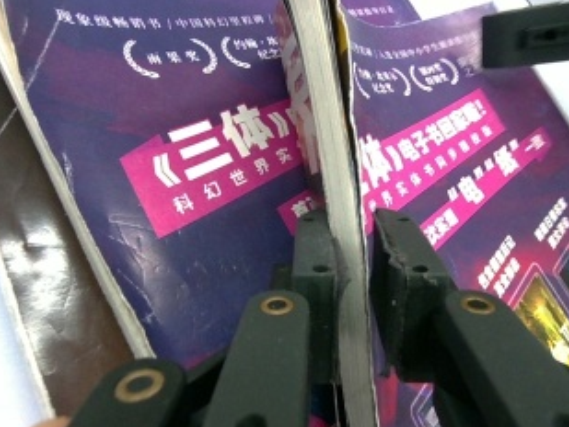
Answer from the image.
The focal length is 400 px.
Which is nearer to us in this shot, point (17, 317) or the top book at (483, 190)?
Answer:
Point (17, 317) is closer to the camera.
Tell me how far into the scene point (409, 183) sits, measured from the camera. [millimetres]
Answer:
Maybe 146 millimetres.
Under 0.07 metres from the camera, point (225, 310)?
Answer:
Nope.
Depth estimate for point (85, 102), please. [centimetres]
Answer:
10.8 centimetres or so.
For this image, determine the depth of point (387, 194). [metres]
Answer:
0.136 metres from the camera.
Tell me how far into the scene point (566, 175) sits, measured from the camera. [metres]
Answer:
I'd say 0.197 metres.
